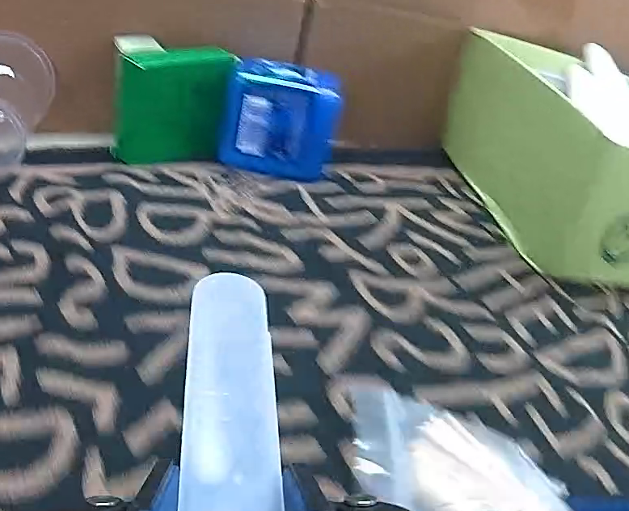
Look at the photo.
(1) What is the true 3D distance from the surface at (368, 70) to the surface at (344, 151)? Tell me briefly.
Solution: Around 5.6 cm.
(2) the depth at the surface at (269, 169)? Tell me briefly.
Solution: About 32.4 cm.
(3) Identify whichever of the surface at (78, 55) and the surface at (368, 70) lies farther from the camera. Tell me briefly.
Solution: The surface at (368, 70) is farther.
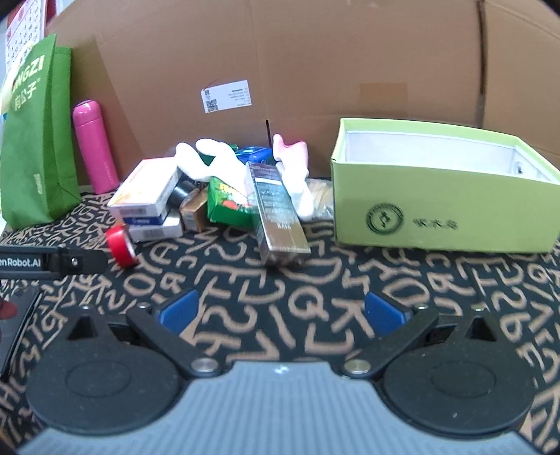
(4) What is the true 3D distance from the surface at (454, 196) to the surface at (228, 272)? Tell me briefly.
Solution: Around 22.0 cm.
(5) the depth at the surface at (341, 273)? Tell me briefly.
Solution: About 22.1 cm.
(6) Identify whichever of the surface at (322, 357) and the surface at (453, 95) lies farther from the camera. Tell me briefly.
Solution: The surface at (453, 95) is farther.
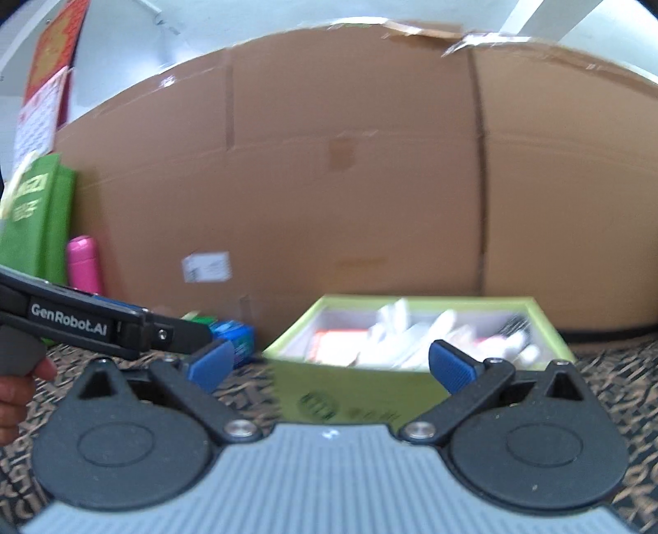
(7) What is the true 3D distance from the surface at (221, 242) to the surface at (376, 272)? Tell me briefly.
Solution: Around 22.4 cm.
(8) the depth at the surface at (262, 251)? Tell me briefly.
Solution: About 41.7 cm.
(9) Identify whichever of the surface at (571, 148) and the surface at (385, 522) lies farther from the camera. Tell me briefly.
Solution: The surface at (571, 148) is farther.
